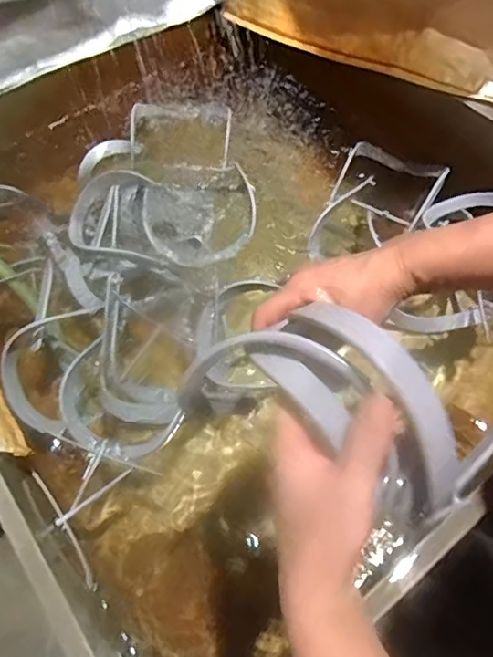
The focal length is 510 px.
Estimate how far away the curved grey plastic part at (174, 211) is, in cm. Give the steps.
Edges: (68, 223), (256, 217)
Actual span ≈ 30.0 cm
Apparent span = √((256 − 68)² + (223 − 217)²) = 188 px
Distance from the camera = focal length × actual span / apparent span = 510 × 30.0 / 188 = 81.4 cm
